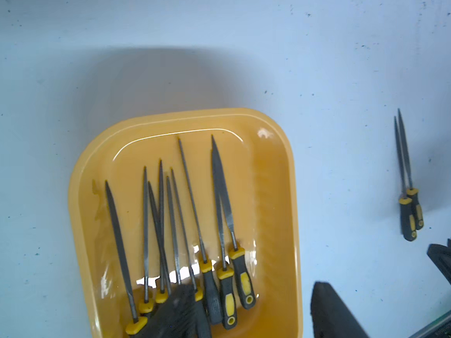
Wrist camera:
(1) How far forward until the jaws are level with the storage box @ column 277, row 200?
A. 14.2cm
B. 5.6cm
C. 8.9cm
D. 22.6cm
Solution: A. 14.2cm
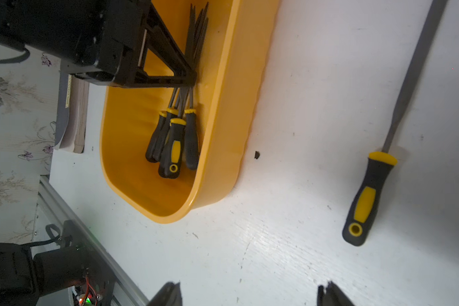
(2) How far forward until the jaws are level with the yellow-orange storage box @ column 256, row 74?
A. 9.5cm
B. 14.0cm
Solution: B. 14.0cm
